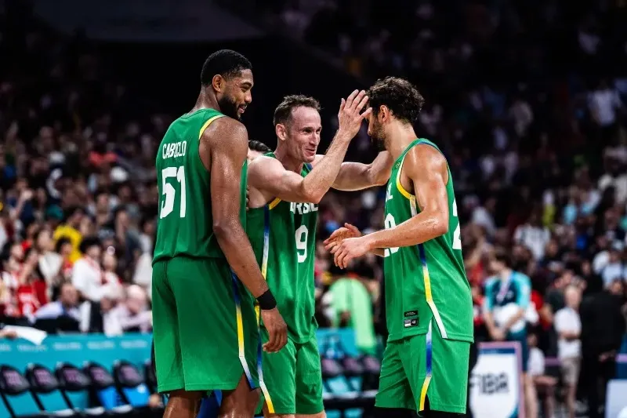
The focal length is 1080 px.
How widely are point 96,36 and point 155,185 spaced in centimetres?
643

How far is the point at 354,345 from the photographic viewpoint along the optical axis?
14.5 m

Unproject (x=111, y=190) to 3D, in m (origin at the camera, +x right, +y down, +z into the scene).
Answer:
(-3.29, -0.29, 17.59)

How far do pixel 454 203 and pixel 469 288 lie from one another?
54cm

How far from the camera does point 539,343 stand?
56.0ft

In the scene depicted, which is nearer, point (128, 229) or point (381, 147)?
point (381, 147)

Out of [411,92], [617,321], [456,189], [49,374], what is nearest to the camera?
[411,92]

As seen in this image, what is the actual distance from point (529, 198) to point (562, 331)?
17.5 ft

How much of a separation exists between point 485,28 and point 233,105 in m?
21.9

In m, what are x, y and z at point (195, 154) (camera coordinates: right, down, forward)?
(-0.64, -0.30, 5.84)

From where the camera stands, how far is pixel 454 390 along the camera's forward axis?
253 inches

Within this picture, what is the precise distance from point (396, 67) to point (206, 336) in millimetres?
20786

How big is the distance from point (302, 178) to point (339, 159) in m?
0.28

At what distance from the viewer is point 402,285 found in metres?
6.71

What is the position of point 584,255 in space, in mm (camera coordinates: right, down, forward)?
(4888, 835, 19453)

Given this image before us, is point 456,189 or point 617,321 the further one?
point 456,189

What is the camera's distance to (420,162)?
6555mm

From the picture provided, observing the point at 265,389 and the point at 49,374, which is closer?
the point at 265,389

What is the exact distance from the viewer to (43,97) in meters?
20.4

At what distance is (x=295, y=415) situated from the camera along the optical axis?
23.6 feet

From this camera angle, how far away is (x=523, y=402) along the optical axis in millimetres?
13883

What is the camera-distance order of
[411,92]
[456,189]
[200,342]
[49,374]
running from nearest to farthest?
[200,342] < [411,92] < [49,374] < [456,189]

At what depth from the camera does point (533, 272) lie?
18.3 metres
